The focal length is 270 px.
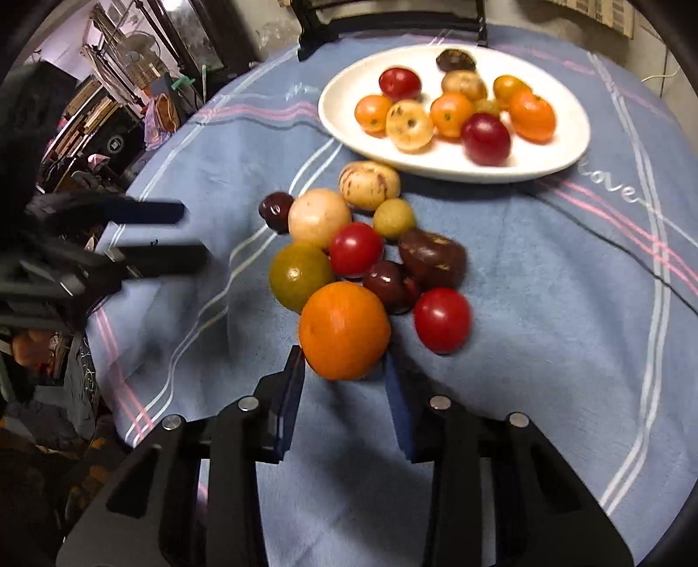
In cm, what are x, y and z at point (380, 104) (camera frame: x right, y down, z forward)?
(2.8, -14.6, 18.0)

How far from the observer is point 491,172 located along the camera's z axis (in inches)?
5.10

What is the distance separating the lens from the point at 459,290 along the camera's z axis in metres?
0.14

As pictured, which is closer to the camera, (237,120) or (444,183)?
(444,183)

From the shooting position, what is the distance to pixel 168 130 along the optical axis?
4.509ft

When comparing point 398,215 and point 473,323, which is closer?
point 473,323

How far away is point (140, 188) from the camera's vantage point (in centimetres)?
33.8

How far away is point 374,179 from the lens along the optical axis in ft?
0.52

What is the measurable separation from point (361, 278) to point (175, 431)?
12.6cm

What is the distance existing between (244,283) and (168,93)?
198.0 cm

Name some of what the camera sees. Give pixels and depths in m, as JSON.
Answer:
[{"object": "blue woven cloth tablecloth", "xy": [545, 305], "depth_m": 0.120}, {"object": "round white plate", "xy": [345, 124], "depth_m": 0.209}, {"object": "red round fruit", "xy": [442, 319], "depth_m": 0.117}]

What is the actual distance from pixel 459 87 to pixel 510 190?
0.361 feet

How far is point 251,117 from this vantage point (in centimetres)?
29.9

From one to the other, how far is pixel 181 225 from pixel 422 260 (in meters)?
0.25

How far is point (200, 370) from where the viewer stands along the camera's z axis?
0.17 m

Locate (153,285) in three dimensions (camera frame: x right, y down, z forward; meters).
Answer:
(-0.193, 0.000, 0.220)

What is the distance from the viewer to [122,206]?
0.404 ft

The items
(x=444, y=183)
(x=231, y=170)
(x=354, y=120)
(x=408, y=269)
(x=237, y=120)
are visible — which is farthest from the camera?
(x=237, y=120)
